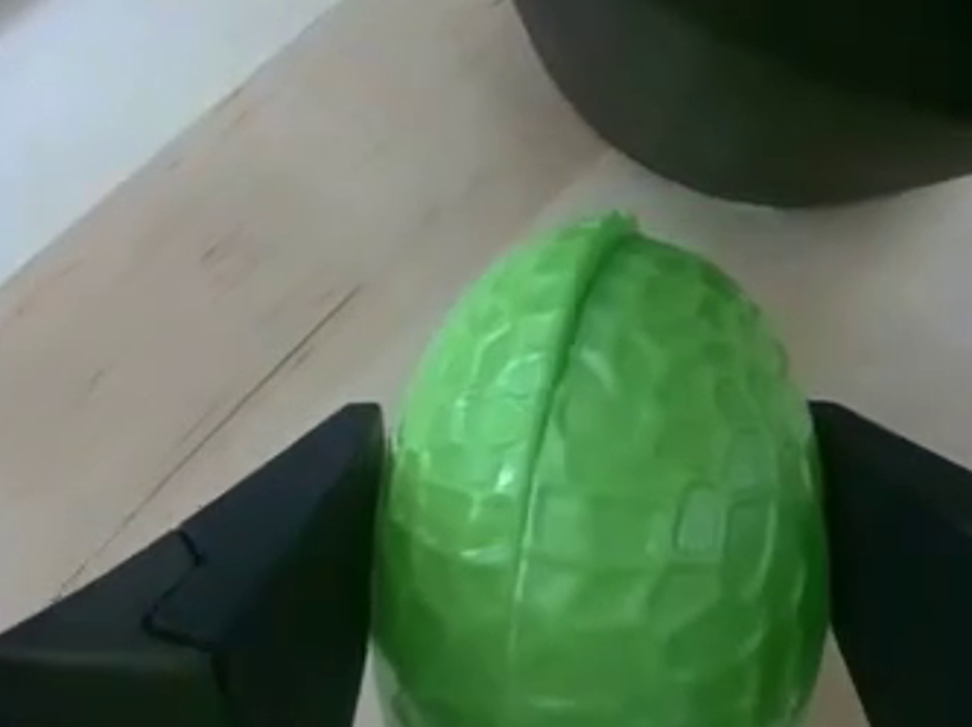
Q: Find the depth of the green bumpy fruit seen at (x=599, y=527). Report lengths in cm. Number only.
A: 8.2
Q: I need to line up with the green bumpy fruit seen at (x=599, y=527). How far sideways in cm?
A: left by 0.4
